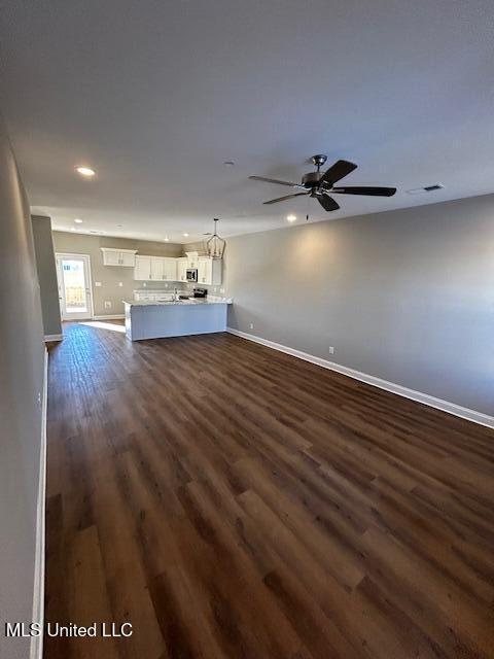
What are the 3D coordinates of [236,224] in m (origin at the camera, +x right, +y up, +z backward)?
(-0.23, 2.19, -5.65)

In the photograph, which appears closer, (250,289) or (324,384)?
(324,384)

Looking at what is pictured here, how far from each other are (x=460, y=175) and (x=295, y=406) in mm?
3019

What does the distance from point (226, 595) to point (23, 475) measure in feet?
4.10

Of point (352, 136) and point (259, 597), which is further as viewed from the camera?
point (352, 136)

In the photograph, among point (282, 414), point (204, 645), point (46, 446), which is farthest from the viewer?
point (282, 414)

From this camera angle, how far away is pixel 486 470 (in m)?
2.52

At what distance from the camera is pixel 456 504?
211 cm

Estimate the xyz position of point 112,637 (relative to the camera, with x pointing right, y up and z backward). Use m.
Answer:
(-0.62, -1.42, -1.24)

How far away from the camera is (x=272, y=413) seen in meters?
3.33

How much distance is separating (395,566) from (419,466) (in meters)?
1.15

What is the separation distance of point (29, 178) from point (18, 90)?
2041mm

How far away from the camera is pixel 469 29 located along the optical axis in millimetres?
1109

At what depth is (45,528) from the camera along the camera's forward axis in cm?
173

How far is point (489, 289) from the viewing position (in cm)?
316

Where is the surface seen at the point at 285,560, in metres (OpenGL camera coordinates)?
(0.23, -1.38, -1.62)

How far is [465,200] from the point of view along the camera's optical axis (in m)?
3.25

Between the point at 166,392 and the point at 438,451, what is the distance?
327 centimetres

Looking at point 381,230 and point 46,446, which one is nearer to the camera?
point 46,446

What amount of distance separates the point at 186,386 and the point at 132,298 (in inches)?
256

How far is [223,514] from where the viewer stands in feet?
6.25

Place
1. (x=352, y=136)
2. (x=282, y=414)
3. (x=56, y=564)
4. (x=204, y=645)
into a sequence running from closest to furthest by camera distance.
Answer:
(x=204, y=645)
(x=56, y=564)
(x=352, y=136)
(x=282, y=414)

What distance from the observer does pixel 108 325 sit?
782 cm
